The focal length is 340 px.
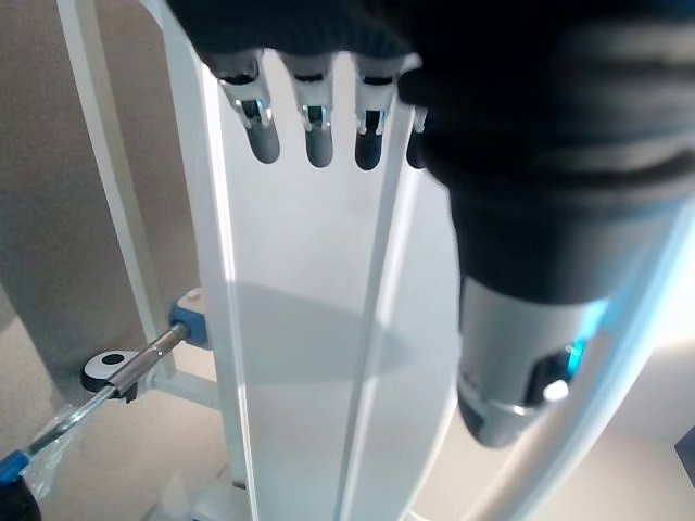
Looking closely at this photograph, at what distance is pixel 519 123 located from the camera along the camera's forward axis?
0.050m

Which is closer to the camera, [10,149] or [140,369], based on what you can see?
[140,369]

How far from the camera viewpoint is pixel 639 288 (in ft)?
0.565

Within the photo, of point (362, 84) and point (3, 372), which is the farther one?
point (3, 372)

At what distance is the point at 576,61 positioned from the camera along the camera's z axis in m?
0.043

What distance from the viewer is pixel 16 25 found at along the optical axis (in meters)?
0.468

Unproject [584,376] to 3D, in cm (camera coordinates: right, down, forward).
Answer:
(13.8, 5.8, 20.7)

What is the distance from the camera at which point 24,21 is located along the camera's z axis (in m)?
0.475

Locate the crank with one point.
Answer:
[130, 368]

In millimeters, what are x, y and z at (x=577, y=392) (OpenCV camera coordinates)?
(138, 70, 214)

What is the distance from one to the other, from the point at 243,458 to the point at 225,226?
29.0cm

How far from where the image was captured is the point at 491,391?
0.275 feet

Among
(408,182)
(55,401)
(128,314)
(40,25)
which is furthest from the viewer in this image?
(128,314)

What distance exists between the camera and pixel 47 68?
51.6 centimetres

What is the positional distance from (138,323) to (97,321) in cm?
8.6

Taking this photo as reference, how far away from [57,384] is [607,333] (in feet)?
2.742

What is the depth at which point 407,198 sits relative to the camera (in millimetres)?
206

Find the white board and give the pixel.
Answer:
[292,326]

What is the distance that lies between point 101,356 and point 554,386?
2.718 feet
